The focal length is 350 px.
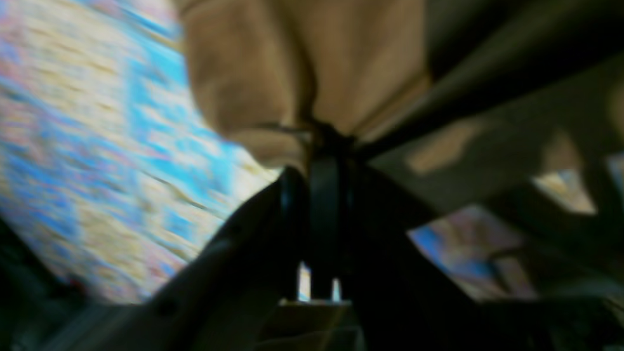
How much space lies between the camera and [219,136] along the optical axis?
0.201 m

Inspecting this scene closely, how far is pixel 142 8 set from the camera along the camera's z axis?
18.9cm

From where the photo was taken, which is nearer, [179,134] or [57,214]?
[179,134]

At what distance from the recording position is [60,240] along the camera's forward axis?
399 mm

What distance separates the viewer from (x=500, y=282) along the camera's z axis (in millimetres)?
167

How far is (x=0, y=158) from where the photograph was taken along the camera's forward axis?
363 mm

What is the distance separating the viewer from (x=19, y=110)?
11.59 inches

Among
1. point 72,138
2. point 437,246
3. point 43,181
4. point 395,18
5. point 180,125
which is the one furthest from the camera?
point 43,181

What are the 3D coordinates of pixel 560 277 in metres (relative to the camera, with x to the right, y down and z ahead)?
(0.114, 0.047, 0.151)

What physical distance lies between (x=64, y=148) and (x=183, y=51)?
0.180 meters

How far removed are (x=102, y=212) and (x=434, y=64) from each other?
1.029ft

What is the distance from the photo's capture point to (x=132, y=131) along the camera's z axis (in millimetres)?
240

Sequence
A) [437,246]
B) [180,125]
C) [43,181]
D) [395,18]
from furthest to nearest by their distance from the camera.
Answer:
[43,181]
[180,125]
[437,246]
[395,18]

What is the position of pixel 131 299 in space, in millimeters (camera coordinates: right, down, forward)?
(-205, 142, 387)

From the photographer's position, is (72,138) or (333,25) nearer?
(333,25)

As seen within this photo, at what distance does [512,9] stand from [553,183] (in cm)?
6.6

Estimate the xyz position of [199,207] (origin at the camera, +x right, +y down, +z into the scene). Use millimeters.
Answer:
(-81, 24, 249)

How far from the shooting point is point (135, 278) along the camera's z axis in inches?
14.03

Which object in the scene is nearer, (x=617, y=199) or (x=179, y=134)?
(x=617, y=199)

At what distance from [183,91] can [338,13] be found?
0.111 meters

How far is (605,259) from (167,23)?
0.232 metres

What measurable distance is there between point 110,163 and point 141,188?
3.1 centimetres

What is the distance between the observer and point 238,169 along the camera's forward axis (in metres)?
0.212
